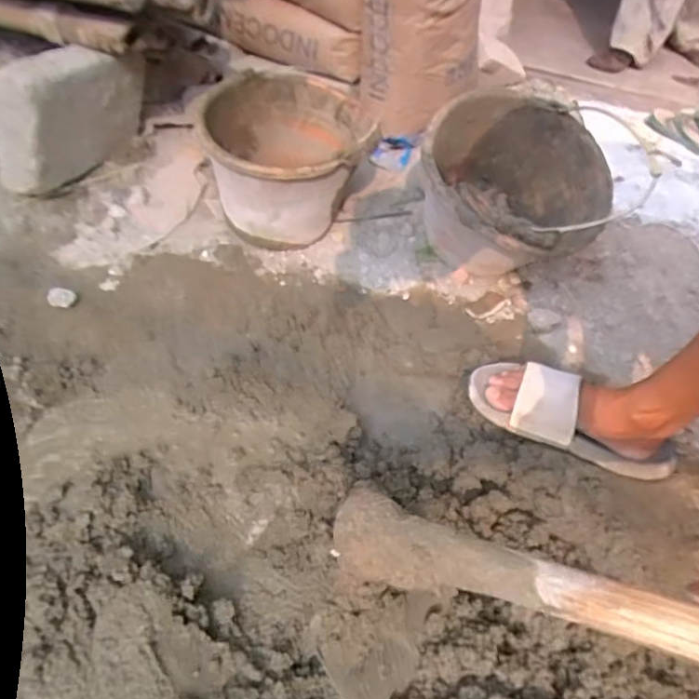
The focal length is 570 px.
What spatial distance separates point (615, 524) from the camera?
0.681 metres

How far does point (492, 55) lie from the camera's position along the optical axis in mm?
1441

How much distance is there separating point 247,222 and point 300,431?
36.1 centimetres

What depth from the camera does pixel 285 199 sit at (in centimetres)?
86.8

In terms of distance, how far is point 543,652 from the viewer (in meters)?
0.564

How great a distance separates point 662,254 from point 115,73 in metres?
1.033

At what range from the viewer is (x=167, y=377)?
2.650 ft

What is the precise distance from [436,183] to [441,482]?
16.28 inches

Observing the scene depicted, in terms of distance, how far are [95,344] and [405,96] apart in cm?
77.4

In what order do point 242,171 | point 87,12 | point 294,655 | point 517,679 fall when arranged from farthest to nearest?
1. point 87,12
2. point 242,171
3. point 294,655
4. point 517,679

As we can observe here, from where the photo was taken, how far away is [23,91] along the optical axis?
0.882 m

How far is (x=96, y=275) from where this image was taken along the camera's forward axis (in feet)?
3.030

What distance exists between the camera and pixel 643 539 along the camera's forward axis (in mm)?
678

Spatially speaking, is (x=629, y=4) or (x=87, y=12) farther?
(x=629, y=4)

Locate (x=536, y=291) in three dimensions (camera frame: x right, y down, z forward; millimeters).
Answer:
(316, -98, 967)

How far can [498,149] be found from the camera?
953 mm

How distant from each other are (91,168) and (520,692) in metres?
1.069

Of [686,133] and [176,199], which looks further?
[686,133]

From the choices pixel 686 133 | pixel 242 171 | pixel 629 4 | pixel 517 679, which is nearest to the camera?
pixel 517 679

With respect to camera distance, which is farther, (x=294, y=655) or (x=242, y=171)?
(x=242, y=171)

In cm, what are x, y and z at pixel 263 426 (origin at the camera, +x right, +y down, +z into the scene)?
(-11.9, 10.7, 79.0)

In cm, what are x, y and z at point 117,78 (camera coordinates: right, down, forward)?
(-42.6, -49.7, 103.7)

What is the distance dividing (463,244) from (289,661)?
0.615 m
